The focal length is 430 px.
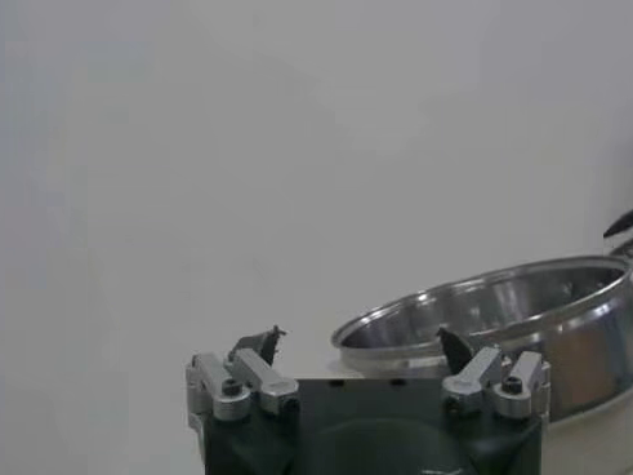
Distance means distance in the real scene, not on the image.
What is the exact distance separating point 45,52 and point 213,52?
226mm

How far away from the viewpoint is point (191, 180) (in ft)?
2.17

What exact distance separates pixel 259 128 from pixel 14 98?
1.098ft

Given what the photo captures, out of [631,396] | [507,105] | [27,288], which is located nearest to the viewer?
[631,396]

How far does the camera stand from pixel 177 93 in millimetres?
652

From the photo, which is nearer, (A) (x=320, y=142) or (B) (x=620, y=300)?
(B) (x=620, y=300)

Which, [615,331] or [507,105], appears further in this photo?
[507,105]

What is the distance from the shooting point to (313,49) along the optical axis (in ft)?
2.31

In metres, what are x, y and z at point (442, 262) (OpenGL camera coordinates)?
(0.229, -0.045, -0.755)

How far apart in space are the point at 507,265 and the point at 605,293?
0.53m

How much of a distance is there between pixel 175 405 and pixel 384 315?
368 mm

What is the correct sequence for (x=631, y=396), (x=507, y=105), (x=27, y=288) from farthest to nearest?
(x=507, y=105) > (x=27, y=288) > (x=631, y=396)

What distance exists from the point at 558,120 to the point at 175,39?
2.406 ft

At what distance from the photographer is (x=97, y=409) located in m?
0.63

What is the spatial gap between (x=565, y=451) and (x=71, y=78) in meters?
0.72

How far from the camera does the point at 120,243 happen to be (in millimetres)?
640

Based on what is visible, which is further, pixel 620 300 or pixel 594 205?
pixel 594 205

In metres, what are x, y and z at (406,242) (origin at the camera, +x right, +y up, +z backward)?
(0.160, -0.008, -0.742)

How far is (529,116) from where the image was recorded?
818 millimetres

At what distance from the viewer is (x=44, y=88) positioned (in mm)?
605

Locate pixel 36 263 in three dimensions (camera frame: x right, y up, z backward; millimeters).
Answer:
(-395, -37, -615)

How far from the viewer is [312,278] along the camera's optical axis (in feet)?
2.31

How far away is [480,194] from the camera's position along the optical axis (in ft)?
2.57
